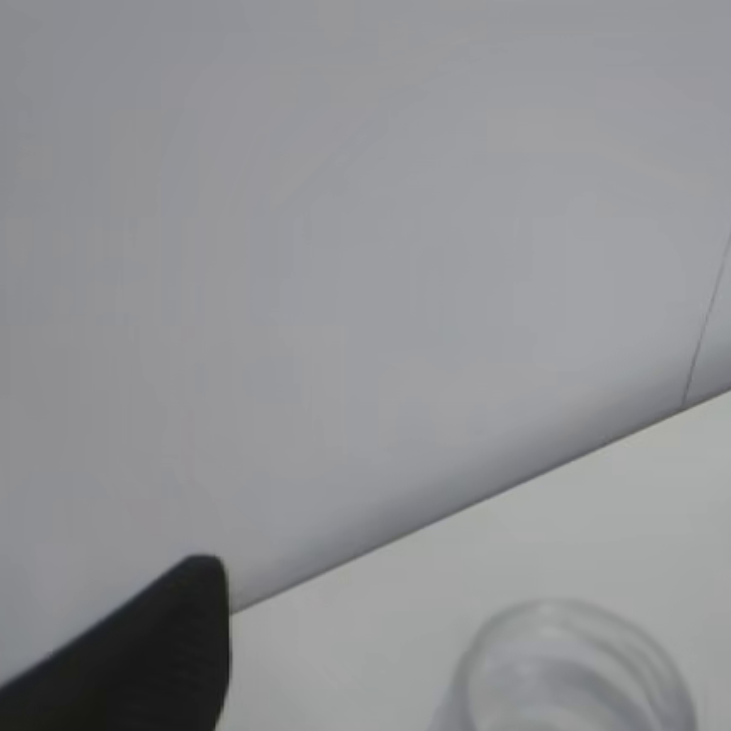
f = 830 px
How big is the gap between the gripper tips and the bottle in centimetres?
I'd put it at 19.6 centimeters.
